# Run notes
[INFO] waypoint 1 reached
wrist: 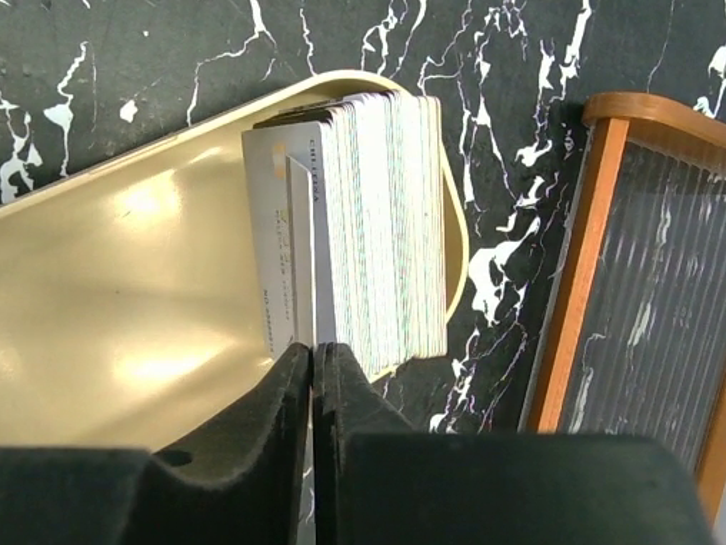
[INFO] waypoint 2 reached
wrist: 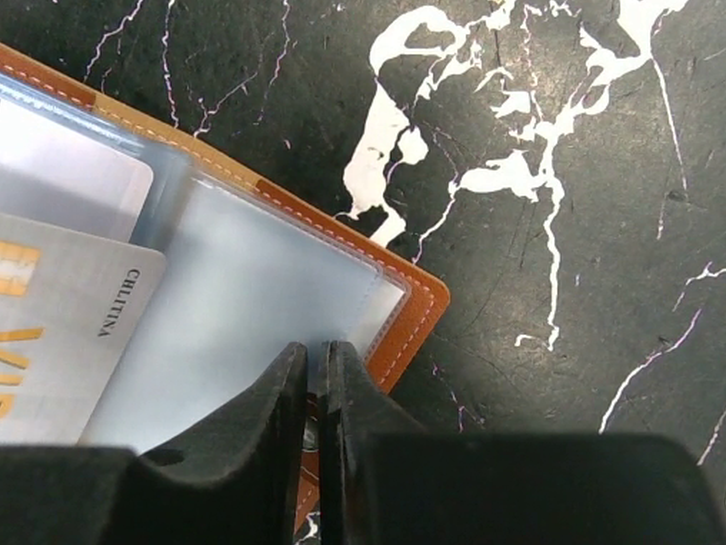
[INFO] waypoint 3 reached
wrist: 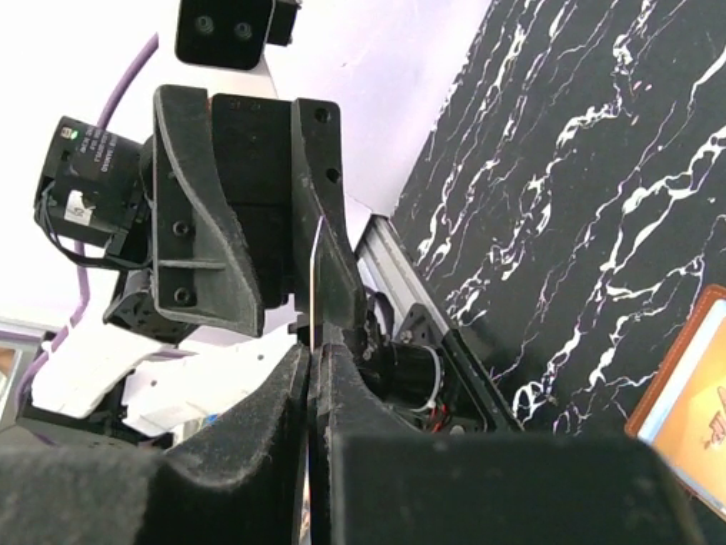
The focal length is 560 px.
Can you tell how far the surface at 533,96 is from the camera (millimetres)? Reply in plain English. The depth is 536 mm.
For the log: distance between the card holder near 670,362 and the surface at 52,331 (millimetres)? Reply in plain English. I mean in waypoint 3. It's about 727 mm.
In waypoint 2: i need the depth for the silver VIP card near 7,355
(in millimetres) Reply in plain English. It's roughly 109 mm from the lens.
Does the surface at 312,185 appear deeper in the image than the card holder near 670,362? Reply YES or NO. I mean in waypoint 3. NO
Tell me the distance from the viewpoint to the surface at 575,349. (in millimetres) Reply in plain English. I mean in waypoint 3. I'd say 411 mm.
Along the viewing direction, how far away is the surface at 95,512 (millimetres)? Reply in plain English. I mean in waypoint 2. The depth is 31 mm.
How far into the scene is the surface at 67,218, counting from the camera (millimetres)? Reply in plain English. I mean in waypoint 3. I'd estimate 306 mm.
